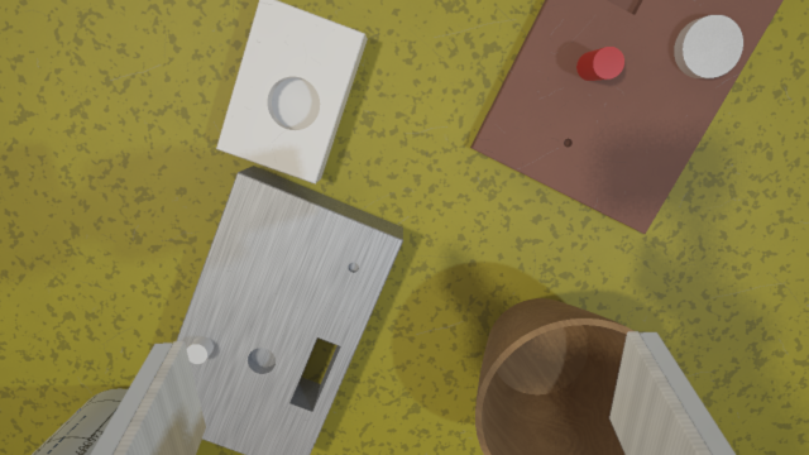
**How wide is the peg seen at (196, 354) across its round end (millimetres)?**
10

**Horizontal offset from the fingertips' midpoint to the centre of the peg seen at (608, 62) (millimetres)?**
117

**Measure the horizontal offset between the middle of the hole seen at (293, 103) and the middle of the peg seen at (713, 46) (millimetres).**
197

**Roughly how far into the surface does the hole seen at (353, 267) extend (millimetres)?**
3

